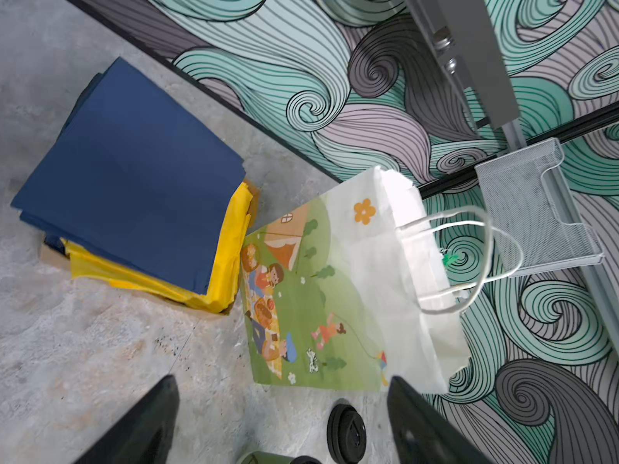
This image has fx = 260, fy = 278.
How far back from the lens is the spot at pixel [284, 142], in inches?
26.0 in
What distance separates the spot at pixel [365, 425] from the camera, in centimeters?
54.8 cm
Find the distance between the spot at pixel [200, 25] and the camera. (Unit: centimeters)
43.5 cm
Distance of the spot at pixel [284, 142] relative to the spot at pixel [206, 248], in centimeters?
39.5 cm
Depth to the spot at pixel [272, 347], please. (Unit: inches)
14.4 in
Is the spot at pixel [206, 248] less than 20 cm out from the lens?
No
